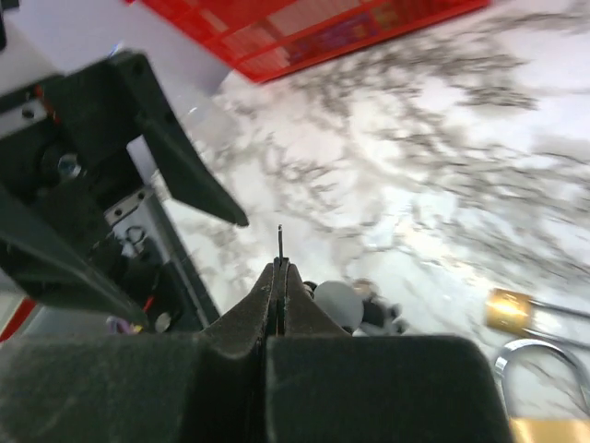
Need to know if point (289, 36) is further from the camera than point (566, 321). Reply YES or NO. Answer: YES
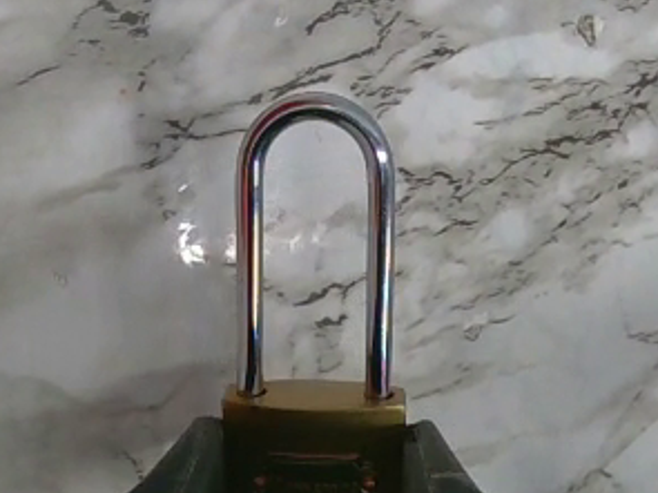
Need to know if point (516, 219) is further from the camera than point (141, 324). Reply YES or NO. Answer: YES
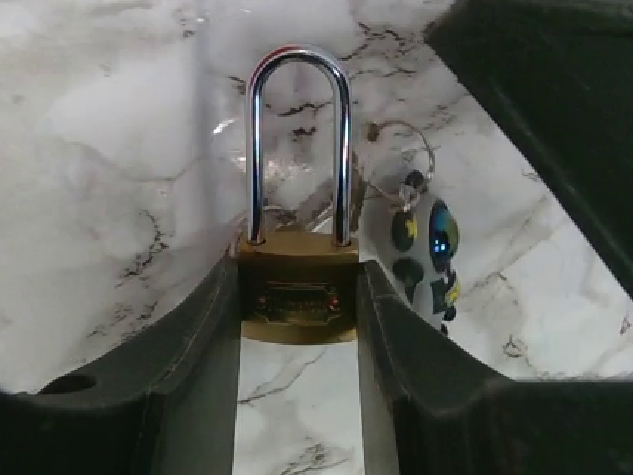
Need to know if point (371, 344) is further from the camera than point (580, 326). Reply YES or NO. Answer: NO
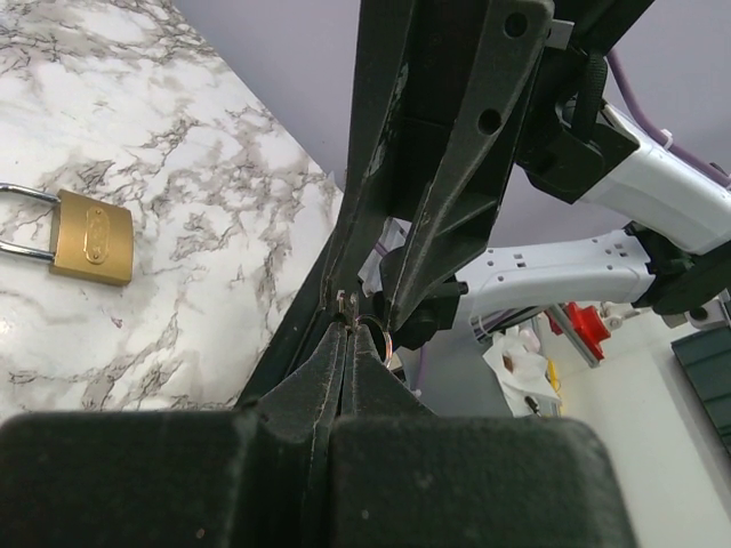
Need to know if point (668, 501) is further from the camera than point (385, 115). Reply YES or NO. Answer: YES
